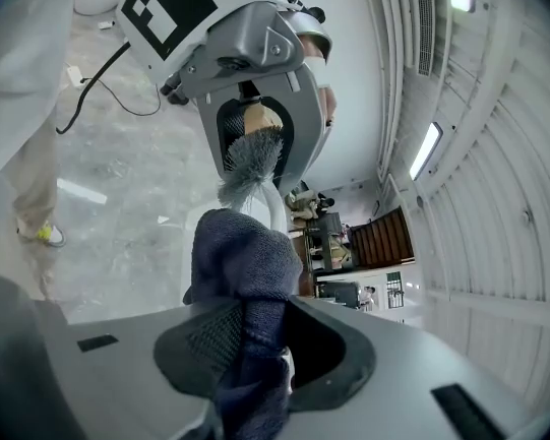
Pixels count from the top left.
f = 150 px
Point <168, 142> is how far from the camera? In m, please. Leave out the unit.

1.09

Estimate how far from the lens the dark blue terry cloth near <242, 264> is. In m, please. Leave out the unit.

0.10

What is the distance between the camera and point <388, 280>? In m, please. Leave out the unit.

3.12

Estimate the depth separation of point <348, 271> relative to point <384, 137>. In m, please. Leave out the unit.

0.85

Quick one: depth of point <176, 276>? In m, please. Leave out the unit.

0.97

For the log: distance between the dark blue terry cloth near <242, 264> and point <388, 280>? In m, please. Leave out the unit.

4.35

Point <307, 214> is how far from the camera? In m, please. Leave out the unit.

3.48

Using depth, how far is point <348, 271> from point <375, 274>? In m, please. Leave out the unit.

0.66

